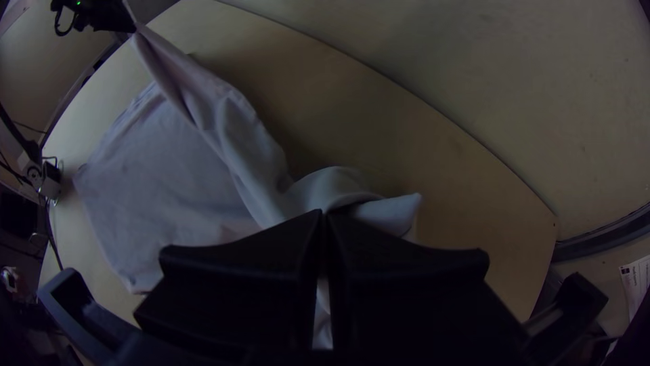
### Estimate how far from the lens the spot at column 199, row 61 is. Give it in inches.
15.4 inches

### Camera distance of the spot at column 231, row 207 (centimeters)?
27.9 centimeters

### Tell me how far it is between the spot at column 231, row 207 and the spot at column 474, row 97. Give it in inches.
15.5 inches

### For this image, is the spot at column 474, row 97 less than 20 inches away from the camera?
Yes

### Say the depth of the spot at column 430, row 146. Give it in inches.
13.0 inches

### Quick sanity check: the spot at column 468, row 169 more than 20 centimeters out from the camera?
Yes

